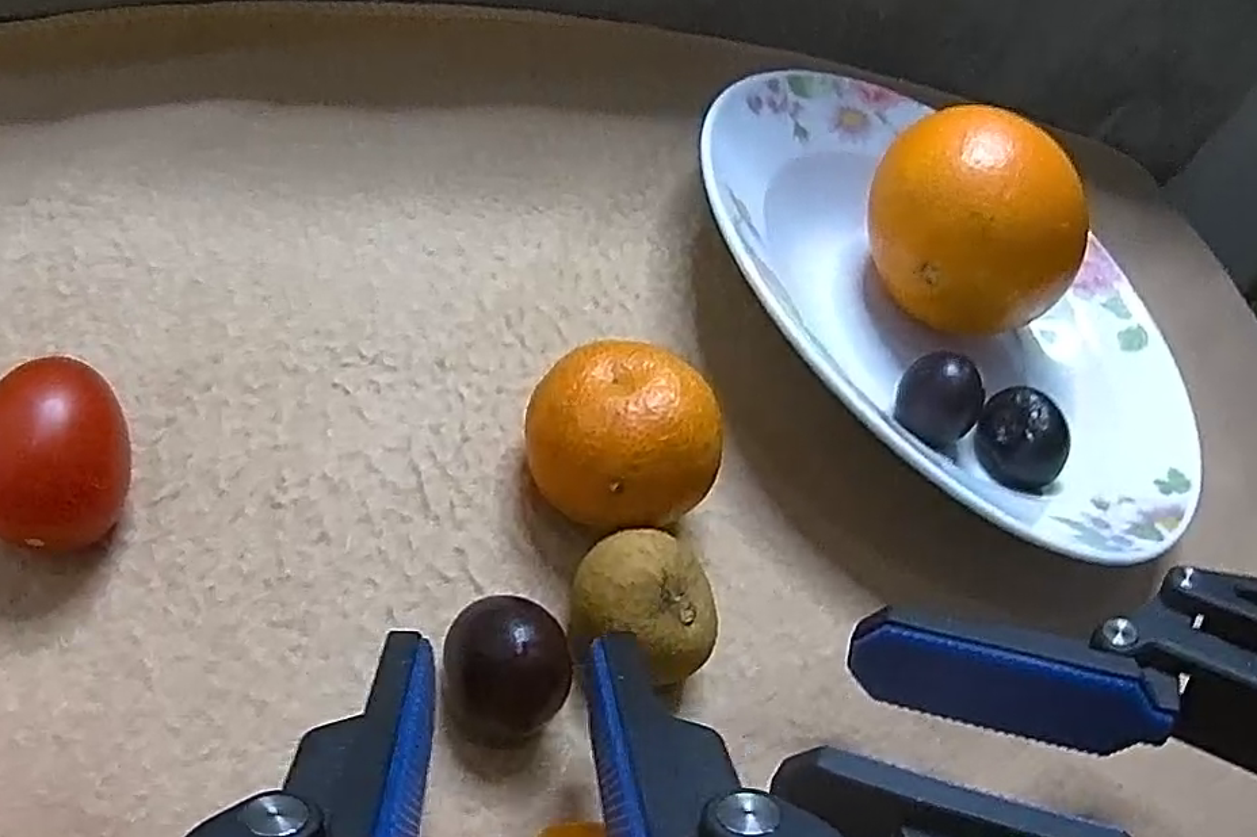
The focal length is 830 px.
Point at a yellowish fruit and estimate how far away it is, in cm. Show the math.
Position in the image: (645, 584)
Opposite edges: (577, 567), (715, 634)
Apparent span = sqrt((715 - 577)^2 + (634 - 567)^2) = 153 px
Physical span ≈ 2.6 cm
Depth = focal length * physical span / apparent span = 830 * 2.6 / 153 = 14.1 cm
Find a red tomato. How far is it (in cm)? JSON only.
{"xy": [50, 438], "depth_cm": 11.8}
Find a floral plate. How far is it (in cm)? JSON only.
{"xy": [787, 144], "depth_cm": 22.7}
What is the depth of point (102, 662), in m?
0.124
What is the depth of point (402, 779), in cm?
8.7
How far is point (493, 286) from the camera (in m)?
0.188
